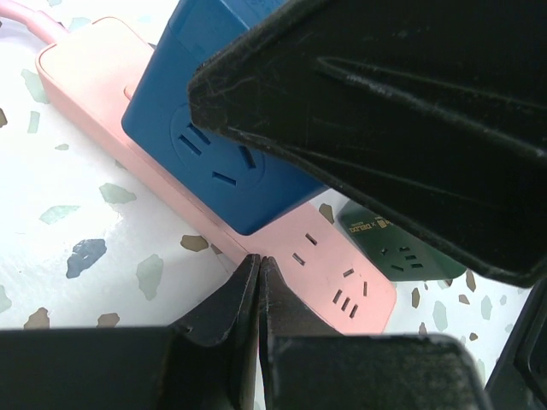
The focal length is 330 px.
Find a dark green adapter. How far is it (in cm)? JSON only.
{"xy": [397, 248], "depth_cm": 18.8}
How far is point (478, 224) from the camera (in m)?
0.06
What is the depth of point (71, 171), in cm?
14.7
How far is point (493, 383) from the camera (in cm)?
25.1
